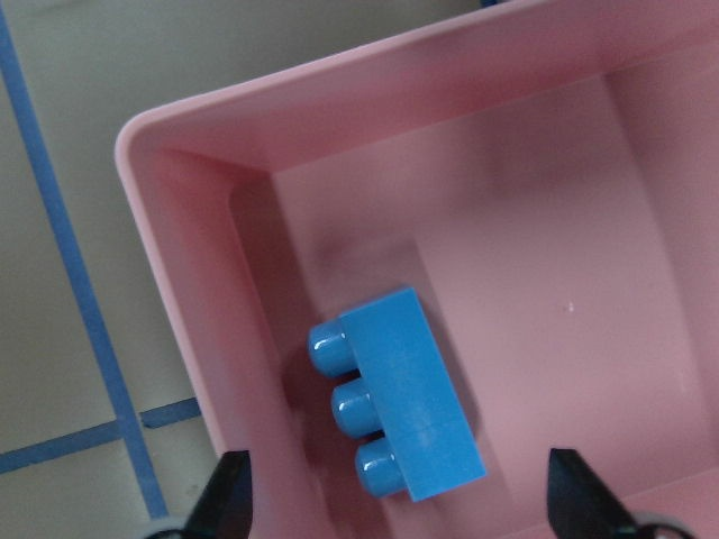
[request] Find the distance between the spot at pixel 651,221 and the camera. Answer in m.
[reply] around 0.277 metres
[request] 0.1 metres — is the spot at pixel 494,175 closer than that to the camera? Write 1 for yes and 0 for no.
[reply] 0
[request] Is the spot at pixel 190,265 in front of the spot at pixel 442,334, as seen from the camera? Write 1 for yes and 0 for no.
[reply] 1
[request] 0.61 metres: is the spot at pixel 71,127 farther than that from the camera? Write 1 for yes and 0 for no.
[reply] 0
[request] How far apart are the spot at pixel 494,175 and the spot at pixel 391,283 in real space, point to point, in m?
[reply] around 0.079 metres
